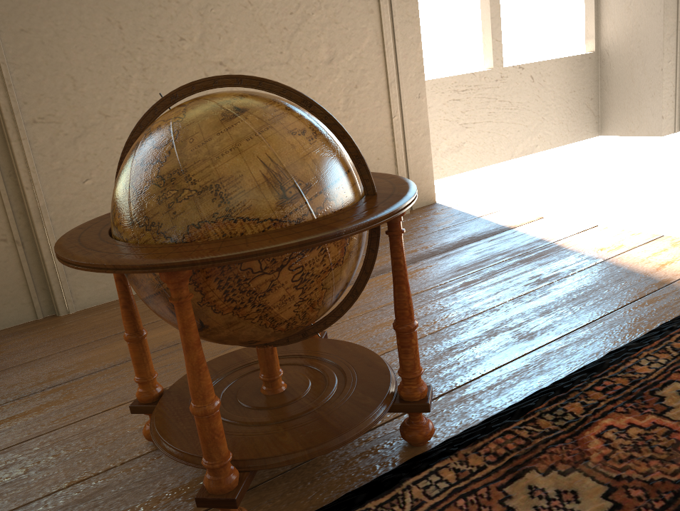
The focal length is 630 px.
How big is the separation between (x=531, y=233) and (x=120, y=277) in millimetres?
3360

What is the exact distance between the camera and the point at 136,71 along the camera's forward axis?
449 cm

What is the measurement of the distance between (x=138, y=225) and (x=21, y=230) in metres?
2.86

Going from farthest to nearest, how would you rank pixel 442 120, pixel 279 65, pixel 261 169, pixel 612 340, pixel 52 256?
1. pixel 442 120
2. pixel 279 65
3. pixel 52 256
4. pixel 612 340
5. pixel 261 169

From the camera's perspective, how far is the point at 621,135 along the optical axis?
868cm

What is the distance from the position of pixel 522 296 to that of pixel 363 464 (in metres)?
1.76

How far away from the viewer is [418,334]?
11.1ft

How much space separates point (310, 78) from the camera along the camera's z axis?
524 centimetres

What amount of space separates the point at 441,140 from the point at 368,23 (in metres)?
2.26

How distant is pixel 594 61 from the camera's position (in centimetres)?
862

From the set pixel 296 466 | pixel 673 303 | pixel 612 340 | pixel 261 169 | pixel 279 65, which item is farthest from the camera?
pixel 279 65

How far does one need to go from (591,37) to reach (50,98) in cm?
714

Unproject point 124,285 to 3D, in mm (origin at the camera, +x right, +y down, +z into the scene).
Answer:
(-850, 117, 2485)

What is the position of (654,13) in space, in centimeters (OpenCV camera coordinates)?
(389, -299, 788)

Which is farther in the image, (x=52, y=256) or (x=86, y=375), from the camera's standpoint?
(x=52, y=256)

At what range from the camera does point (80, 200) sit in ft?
14.5

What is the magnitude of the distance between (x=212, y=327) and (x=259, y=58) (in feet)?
11.3

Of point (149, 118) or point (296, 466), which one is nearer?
point (149, 118)

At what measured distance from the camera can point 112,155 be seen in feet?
14.7

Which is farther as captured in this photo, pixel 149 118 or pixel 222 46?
pixel 222 46

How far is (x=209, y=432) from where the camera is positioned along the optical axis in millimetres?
1907

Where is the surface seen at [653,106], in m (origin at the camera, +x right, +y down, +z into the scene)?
(4.04, -1.92, 8.20)

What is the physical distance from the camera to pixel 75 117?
14.2 ft
